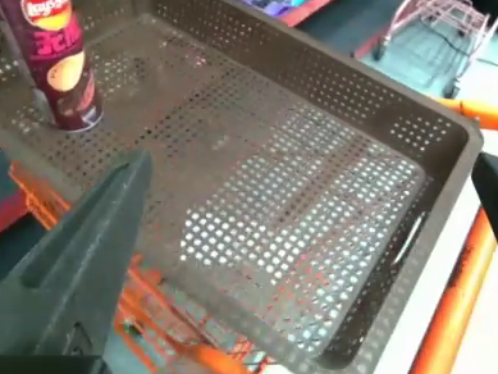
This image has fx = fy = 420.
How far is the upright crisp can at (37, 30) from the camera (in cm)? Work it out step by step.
True size ≈ 5.9 cm
Endpoints: (10, 44), (73, 13)
Apparent size = √((73 - 10)² + (44 - 13)²) = 70 px
Depth = focal length · true size / apparent size = 420 · 5.9 / 70 = 35.4 cm
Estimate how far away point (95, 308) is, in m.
0.085
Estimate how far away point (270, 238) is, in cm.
42.6
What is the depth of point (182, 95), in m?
0.511
